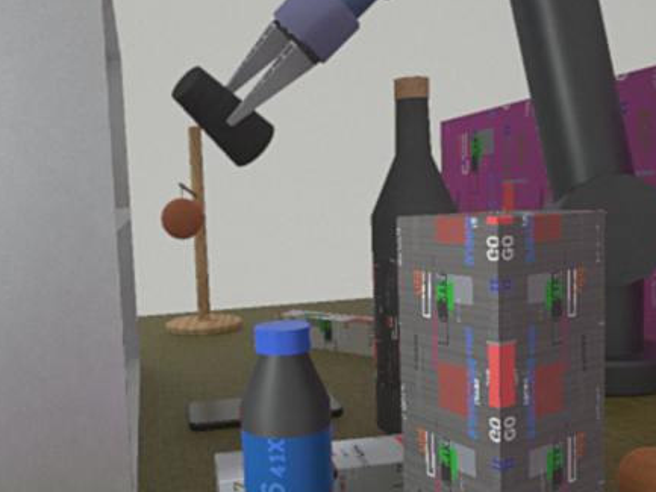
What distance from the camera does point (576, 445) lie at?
0.334 meters

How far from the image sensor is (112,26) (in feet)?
2.169

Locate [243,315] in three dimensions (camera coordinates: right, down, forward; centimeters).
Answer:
(-15.2, 12.6, 121.3)

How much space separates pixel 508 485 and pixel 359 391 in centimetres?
41.0

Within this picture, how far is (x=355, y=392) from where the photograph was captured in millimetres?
708

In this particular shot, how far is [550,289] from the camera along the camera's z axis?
0.319m

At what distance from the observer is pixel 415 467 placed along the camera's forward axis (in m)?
0.354

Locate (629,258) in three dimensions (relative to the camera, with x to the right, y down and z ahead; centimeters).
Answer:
(28.9, 1.2, 66.4)

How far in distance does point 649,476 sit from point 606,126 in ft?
1.252

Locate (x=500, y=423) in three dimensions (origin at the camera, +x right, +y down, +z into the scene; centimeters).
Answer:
(7.7, 7.9, 30.4)

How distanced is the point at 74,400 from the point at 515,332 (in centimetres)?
22.6

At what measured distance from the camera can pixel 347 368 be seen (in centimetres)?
81.0

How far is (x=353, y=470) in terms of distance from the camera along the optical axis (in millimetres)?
421

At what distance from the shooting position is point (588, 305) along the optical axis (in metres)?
0.335

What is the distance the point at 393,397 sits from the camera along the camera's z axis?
576 mm
